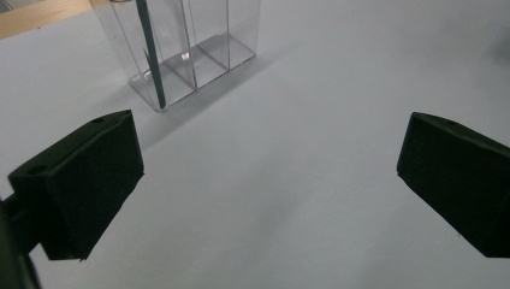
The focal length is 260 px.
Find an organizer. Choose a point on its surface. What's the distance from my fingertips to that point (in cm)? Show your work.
Where the fingertips would meet: at (266, 133), depth ≈ 10.8 cm
Organizer: at (183, 40), depth ≈ 20.0 cm
Forward = object depth - fingertip depth = 20.0 - 10.8 = 9.2 cm
Right of the fingertips ≈ -6.0 cm
Down from the fingertips ≈ -7.5 cm
Total distance = √(forward² + right² + down²) = √(9.2² + (-6.0)² + (-7.5)²) = 13.3 cm
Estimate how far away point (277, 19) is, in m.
0.331
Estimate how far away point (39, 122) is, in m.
0.224
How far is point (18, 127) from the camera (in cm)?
22.0
